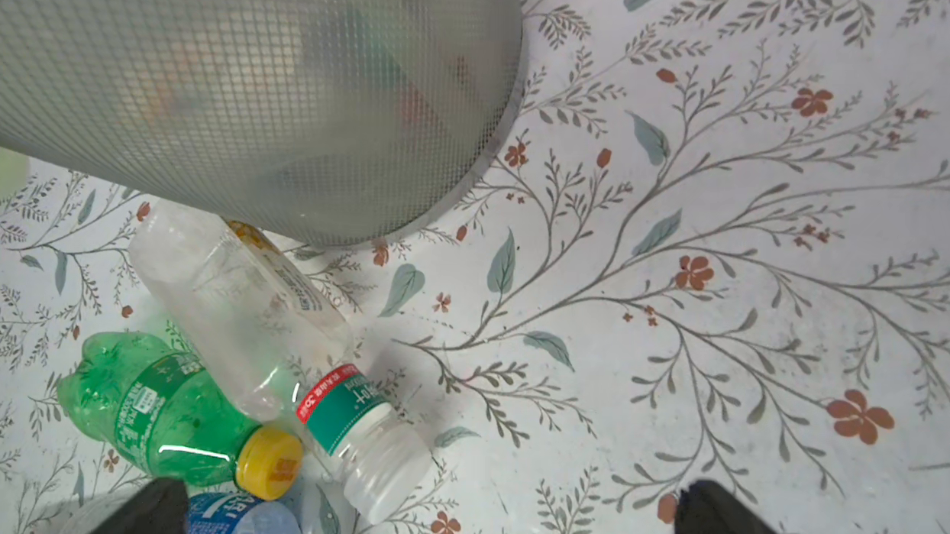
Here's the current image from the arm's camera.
[request] Which side edge, left or right, would the yellow cap @ <270, 457> leave the frame through if it took the longest horizontal path out?
(1) left
(2) right
[reply] (2)
[request] Assuming grippers parked at each side edge of the image and the closer one picks things up, will the left gripper pick up the yellow cap @ <270, 457>?
(1) no
(2) yes
[reply] (2)
[request] Which of the gripper's sides, right or left, faces away from the green bottle @ <143, 399> from the wrist camera's view?
(1) left
(2) right
[reply] (2)
